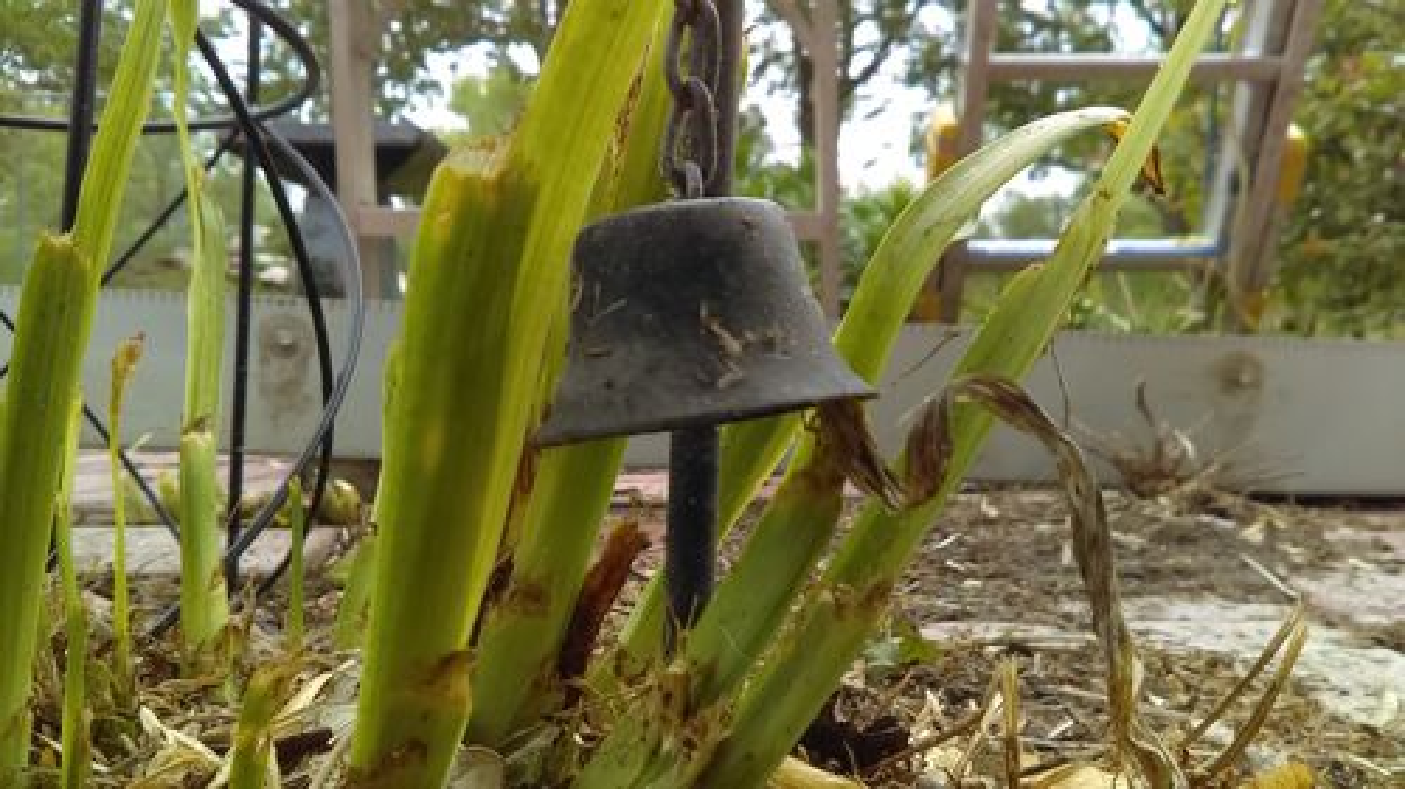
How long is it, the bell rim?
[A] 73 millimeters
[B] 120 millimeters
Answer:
A
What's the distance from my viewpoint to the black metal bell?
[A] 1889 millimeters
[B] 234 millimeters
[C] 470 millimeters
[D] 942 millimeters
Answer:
C
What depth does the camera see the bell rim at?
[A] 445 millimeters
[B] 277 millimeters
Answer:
A
